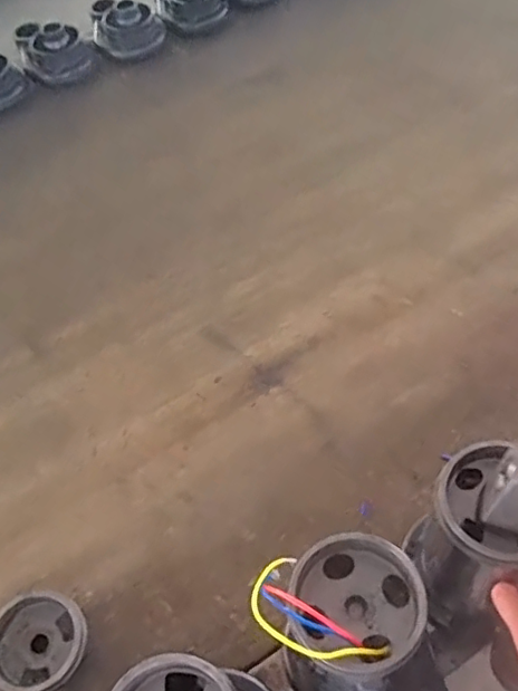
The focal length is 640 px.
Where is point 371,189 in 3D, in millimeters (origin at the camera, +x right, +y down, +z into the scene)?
(157, -218, 916)

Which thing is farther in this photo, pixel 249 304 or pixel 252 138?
pixel 252 138

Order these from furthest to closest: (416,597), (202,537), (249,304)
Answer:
(249,304) → (202,537) → (416,597)

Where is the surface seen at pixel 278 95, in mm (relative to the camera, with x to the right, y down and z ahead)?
(30, -387, 1027)

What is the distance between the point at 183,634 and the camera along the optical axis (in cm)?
58.5

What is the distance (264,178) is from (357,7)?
43.9cm

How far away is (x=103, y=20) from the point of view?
117.1cm

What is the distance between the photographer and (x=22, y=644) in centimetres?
58.0

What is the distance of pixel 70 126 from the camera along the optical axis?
107.8cm

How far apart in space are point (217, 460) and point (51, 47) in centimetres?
82.5

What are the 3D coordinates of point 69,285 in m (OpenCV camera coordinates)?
(-0.252, -0.079, 0.863)

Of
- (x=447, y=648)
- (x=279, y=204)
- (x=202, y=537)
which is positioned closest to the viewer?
(x=447, y=648)

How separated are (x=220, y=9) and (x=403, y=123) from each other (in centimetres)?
43.5

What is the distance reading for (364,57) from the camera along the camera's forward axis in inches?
41.42

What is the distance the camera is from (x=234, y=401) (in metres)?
0.735

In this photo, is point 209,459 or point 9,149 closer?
point 209,459

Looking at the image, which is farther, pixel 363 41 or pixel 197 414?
pixel 363 41

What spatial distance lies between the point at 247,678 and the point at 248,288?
0.465 m

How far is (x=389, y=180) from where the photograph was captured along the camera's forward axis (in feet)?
3.031

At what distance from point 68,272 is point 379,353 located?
428 millimetres

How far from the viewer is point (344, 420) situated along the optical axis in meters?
0.703

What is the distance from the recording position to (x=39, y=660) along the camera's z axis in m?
0.574

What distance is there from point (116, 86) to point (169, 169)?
26.2cm
